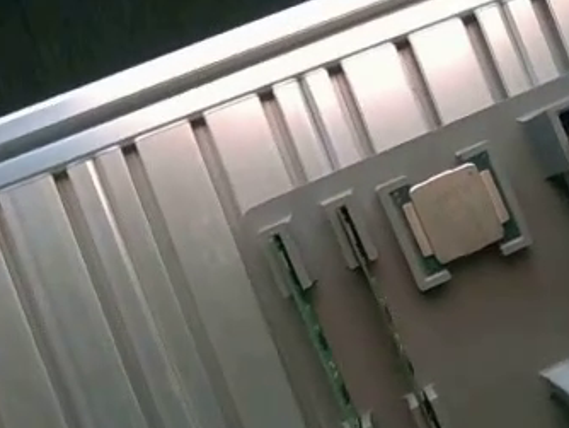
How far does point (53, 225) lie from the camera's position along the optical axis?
1.233 feet

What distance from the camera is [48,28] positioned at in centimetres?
125.1

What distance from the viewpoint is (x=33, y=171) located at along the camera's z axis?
14.83 inches

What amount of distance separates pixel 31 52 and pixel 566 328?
1.141m

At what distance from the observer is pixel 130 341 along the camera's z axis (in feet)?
1.219

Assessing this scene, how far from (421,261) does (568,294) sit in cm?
8.3

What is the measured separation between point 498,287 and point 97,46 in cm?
105.6

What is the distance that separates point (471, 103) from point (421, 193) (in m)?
0.062

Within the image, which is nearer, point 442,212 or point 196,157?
point 442,212

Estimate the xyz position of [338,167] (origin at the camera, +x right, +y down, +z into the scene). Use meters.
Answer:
(0.030, -0.025, 0.364)

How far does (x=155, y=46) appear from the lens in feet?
4.058

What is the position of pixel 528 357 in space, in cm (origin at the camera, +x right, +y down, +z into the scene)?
(13.0, 7.6, 34.6)

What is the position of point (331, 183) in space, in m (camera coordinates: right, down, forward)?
(0.026, -0.016, 0.358)

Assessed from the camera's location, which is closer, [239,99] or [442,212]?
[442,212]

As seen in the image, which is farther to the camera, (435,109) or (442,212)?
(435,109)

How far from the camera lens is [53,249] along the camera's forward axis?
1.232ft

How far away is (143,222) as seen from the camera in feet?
1.223

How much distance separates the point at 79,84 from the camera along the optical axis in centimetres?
124.2

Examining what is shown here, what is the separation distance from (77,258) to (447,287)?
19.9 cm

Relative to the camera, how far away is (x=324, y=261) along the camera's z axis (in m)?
0.356

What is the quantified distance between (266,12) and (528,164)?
3.141 feet
